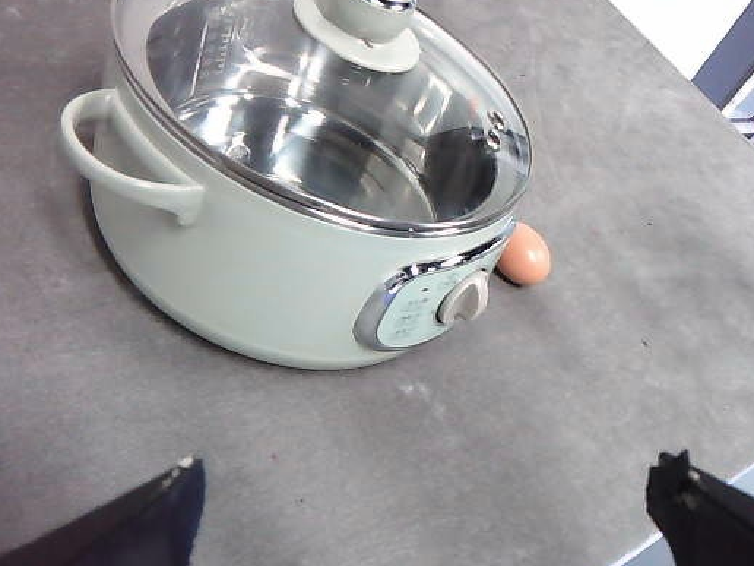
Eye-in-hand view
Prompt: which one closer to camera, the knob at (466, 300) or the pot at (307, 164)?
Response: knob

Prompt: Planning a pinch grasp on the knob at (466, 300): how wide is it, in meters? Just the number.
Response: 0.036

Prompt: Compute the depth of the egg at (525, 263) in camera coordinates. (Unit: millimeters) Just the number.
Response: 536

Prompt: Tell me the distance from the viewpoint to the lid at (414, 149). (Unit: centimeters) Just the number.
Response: 48.3

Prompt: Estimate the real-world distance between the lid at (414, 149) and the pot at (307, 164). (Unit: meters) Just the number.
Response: 0.079

